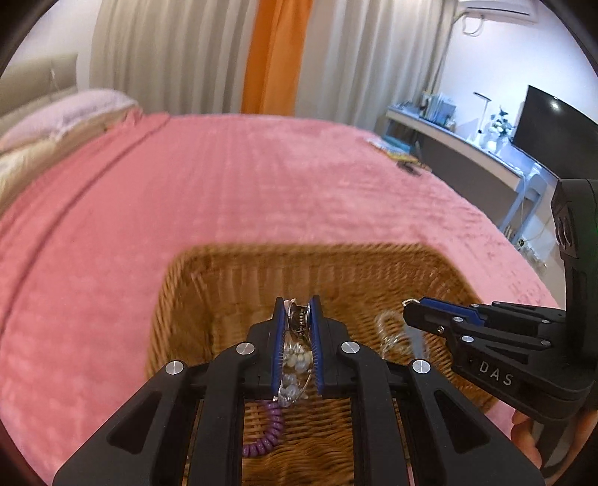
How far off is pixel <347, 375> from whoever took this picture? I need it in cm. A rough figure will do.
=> 7
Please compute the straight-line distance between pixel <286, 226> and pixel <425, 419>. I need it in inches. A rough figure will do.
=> 12
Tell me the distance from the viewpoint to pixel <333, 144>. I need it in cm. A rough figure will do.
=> 74
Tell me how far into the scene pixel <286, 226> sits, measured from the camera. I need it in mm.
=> 322
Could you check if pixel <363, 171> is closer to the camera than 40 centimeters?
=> No.
